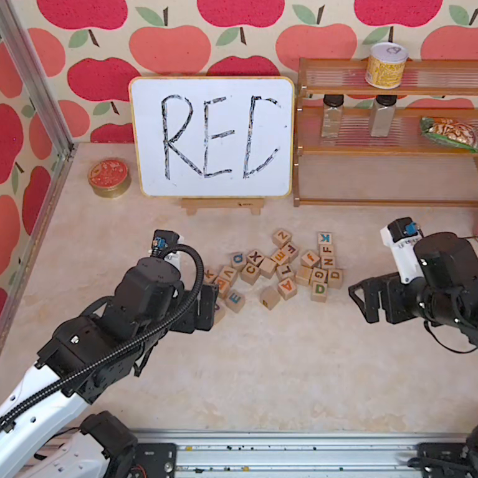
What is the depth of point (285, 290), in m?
0.933
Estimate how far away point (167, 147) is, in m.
1.002
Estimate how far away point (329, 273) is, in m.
0.954
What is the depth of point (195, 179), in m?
1.035
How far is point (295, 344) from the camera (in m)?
0.891
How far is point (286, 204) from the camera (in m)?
1.102
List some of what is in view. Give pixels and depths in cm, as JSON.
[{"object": "wooden two-tier shelf", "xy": [444, 136], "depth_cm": 97.2}, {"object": "green snack packet", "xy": [462, 134], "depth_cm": 96.1}, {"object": "yellow white-lidded can", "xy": [382, 73], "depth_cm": 90.3}, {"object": "yellow framed whiteboard", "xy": [199, 136], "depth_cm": 99.3}, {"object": "plain wooden block", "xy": [271, 296], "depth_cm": 94.4}]
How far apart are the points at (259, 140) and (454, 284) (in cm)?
54.2
